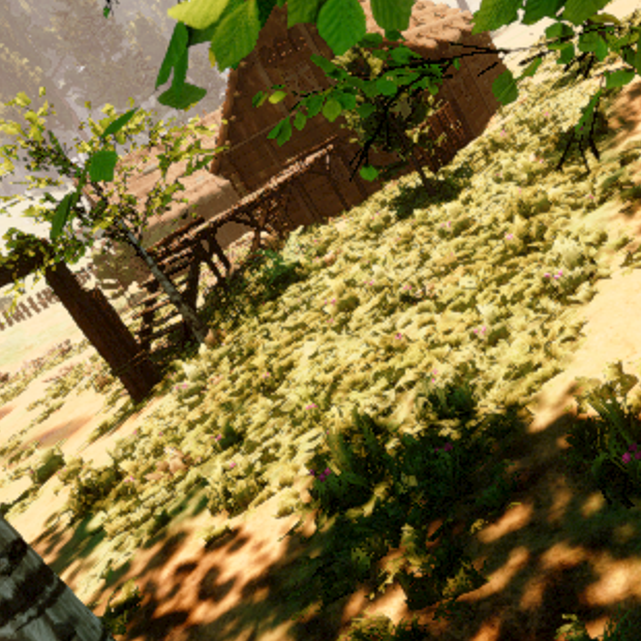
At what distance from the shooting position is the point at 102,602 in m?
6.94

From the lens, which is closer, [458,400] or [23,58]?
[458,400]

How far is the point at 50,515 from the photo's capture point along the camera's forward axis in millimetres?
10298

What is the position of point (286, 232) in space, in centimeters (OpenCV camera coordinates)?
(-108, -324, 2385)

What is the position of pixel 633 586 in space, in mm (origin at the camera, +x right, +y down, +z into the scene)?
(1721, 1435, 3577)

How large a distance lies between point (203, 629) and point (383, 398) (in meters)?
2.73

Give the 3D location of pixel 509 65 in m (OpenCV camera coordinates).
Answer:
(10.00, -13.54, 32.51)

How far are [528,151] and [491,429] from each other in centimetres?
764

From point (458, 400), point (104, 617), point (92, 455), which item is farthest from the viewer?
point (92, 455)

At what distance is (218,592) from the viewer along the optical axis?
604 cm

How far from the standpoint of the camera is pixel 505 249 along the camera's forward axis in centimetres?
880

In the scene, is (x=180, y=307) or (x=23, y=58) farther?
(x=23, y=58)

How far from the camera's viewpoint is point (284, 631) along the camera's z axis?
5.03 m

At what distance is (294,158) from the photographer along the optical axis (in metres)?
21.7

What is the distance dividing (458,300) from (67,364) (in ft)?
60.1

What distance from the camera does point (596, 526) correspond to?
4090 mm

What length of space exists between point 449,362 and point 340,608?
3044mm

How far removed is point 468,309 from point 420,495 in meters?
3.24

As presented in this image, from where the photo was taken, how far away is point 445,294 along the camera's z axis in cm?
888

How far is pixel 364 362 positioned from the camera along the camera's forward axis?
8606mm

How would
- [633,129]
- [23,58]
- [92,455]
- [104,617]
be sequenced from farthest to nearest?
1. [23,58]
2. [92,455]
3. [633,129]
4. [104,617]

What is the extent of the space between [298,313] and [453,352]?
4.63 m
